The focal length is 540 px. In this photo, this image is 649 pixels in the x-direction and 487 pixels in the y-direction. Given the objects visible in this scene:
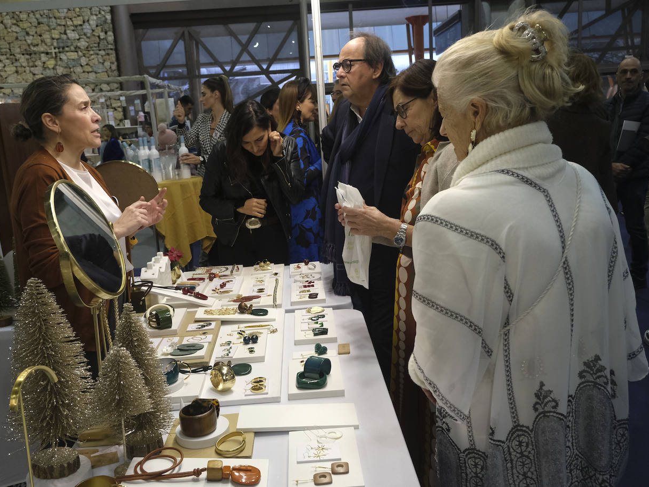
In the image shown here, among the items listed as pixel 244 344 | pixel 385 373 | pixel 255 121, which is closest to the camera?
pixel 244 344

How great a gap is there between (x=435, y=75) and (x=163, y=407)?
101cm

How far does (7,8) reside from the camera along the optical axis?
323cm

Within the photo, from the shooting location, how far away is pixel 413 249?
1.23 metres

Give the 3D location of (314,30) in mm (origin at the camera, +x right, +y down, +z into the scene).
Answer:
(-64, -1340, 3396)

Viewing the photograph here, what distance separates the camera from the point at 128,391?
117 centimetres

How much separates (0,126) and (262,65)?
244 inches

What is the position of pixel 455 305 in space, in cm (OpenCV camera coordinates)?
(28, 13, 114)

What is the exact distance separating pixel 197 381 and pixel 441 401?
2.47 ft

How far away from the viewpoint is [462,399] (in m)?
1.18

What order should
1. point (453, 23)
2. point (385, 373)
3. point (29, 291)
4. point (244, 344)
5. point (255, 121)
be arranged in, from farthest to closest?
point (453, 23) → point (255, 121) → point (385, 373) → point (244, 344) → point (29, 291)

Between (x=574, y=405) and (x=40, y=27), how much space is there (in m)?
10.9

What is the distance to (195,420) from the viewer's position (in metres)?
1.30

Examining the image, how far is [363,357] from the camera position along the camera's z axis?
1.75 metres

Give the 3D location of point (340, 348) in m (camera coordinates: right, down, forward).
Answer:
(0.05, 0.35, 1.79)

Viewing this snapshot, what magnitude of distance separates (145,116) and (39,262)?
7.64 metres

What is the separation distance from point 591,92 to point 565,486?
2177mm

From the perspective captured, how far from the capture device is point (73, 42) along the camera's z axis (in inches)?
382

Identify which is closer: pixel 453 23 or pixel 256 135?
pixel 256 135

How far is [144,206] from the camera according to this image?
1.88 metres

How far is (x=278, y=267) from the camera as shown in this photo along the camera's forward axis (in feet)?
9.54

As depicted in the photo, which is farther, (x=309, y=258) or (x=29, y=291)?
(x=309, y=258)

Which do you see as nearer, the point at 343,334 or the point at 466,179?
the point at 466,179
